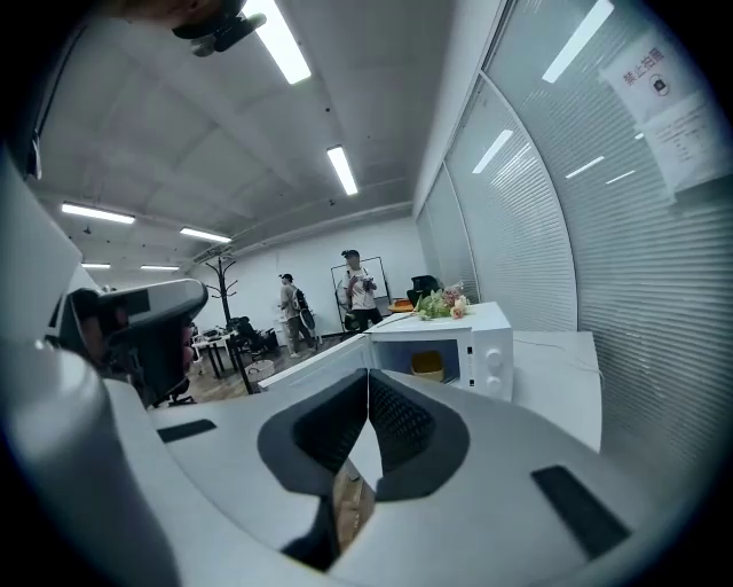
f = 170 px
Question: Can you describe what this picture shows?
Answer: A wide-angle view past a gripper's dark jaws shows an open white microwave with a yellow container inside and flowers on top, with two people standing further back in the room.

Question: Can you tell how far the surface at (312, 234) is from the camera?
Answer: Roughly 4.64 m.

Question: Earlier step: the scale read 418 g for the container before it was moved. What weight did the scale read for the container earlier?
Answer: The scale read 418 g.

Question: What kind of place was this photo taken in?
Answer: An indoor office or workroom

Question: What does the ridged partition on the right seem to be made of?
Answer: Ribbed, translucent glass

Question: I'm trying to figure out if the small yellow tub seen at (426, 365) or the surface at (238, 299) is closer to the camera. Which?
Answer: The small yellow tub seen at (426, 365).

Question: depth from camera for the microwave seen at (487, 343)
Answer: Roughly 0.38 m.

